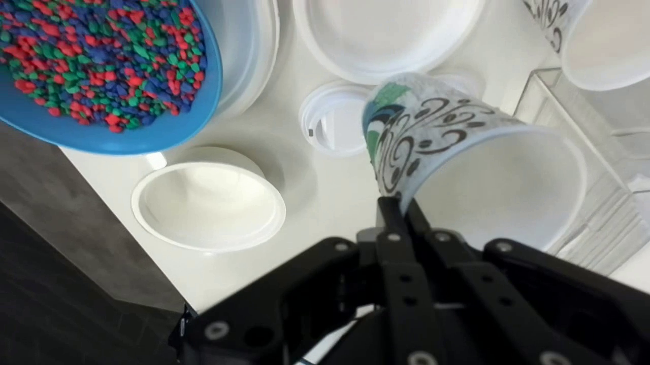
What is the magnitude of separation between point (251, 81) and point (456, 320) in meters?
0.281

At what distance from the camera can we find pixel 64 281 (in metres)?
2.446

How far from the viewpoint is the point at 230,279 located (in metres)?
0.630

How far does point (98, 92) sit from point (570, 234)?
42.9 cm

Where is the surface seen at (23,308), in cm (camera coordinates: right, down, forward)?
(-216.6, 89.2, 264.8)

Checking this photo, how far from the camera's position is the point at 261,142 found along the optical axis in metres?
0.403

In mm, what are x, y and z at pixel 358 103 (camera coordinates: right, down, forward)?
(29, -77, 357)

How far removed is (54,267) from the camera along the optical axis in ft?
7.593

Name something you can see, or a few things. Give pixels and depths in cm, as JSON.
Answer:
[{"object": "patterned cup", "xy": [431, 126], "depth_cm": 16.9}]

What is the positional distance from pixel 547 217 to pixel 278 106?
26.0 centimetres

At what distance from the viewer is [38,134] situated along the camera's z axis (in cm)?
28.3

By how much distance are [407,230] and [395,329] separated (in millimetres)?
67

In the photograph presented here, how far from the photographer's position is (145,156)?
1.309 feet

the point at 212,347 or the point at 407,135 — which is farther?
the point at 407,135

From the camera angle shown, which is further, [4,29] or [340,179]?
[340,179]

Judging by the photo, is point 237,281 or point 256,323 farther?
point 237,281

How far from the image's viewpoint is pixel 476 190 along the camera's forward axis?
20.7 cm

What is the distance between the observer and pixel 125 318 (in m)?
2.954
